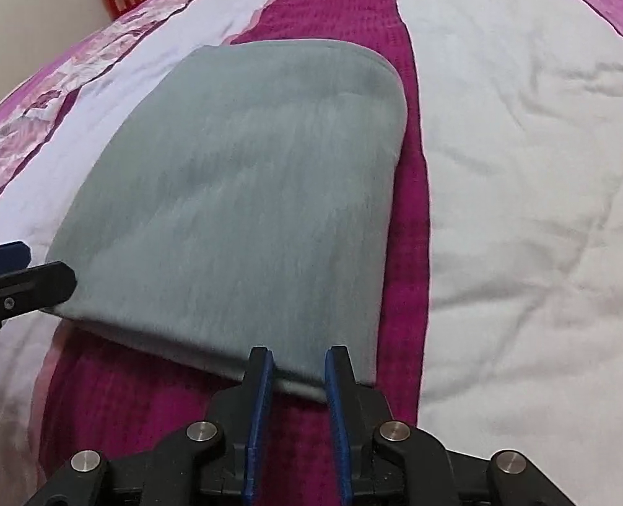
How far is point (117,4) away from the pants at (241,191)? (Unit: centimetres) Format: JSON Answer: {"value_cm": 246.6}
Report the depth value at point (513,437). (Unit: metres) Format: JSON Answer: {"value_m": 0.101}
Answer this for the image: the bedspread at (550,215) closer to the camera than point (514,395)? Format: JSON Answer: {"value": false}
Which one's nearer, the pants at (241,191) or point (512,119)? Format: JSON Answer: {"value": "pants at (241,191)"}
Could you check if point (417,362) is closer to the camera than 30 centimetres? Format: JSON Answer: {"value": true}
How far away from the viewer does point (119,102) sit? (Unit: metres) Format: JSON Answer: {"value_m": 0.336}
